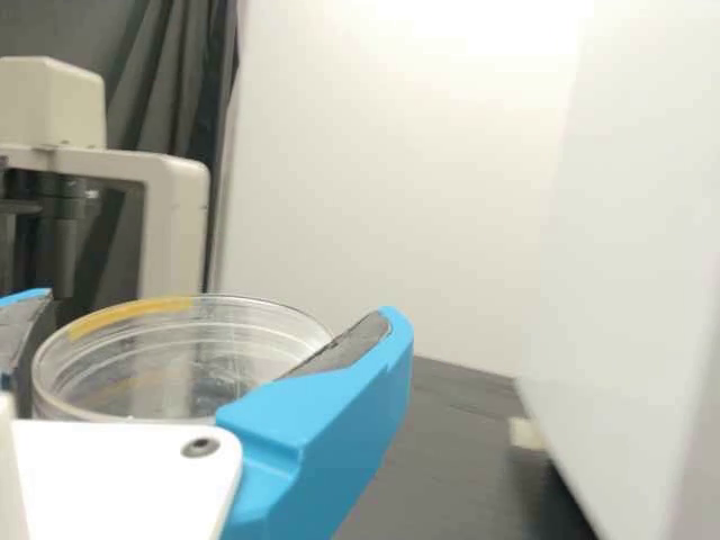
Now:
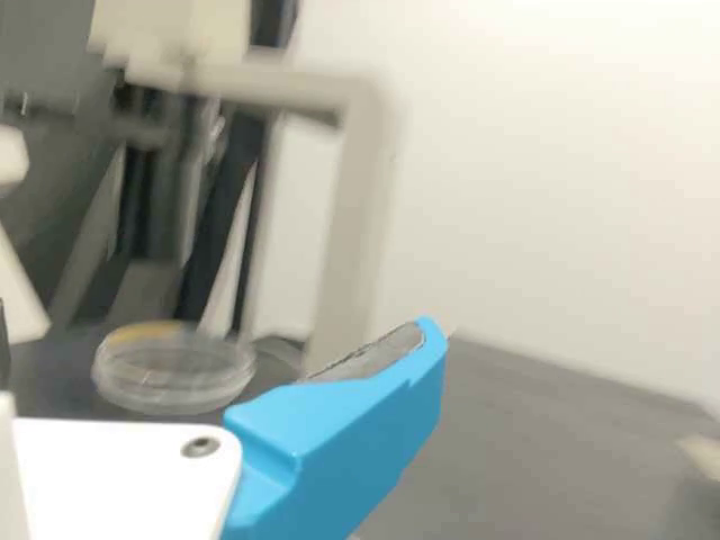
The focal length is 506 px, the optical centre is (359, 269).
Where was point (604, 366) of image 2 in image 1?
[518, 368]
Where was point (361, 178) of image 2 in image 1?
[153, 229]
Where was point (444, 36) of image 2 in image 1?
[363, 80]
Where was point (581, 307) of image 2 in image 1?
[494, 316]
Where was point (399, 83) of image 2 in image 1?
[327, 123]
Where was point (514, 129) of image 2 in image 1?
[427, 160]
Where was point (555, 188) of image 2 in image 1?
[465, 210]
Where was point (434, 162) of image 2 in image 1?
[361, 191]
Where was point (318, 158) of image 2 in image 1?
[261, 192]
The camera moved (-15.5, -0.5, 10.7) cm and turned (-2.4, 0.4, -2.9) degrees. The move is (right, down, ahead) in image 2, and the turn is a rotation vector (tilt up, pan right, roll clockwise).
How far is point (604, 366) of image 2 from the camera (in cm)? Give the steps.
Same point in image 1: (518, 368)
Lens distortion: small
With the camera's turn undone = (518, 368) rotated by (2.4, -0.4, 2.9) degrees = (508, 354)
Disparity in x = 508 − 604 = -96 px
Pixels from centre = 508 − 359 = 149 px
Depth = (focal length × move right − pixels from centre × move ahead) ÷ disparity = (506 × (-15.5) − 149 × 10.7) ÷ (-96) = (-7843 − 1594.3) ÷ (-96) = -9437.3 ÷ (-96) = 98.3 cm
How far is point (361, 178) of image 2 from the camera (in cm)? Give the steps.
Same point in image 1: (153, 229)
Lens distortion: small
With the camera's turn undone = (153, 229) rotated by (2.4, -0.4, 2.9) degrees = (151, 197)
Disparity in x = 151 − 361 = -210 px
Pixels from centre = 151 − 359 = -208 px
Depth = (focal length × move right − pixels from centre × move ahead) ÷ disparity = (506 × (-15.5) − (-208) × 10.7) ÷ (-210) = (-7843 − (-2225.6)) ÷ (-210) = -5617.4 ÷ (-210) = 26.7 cm
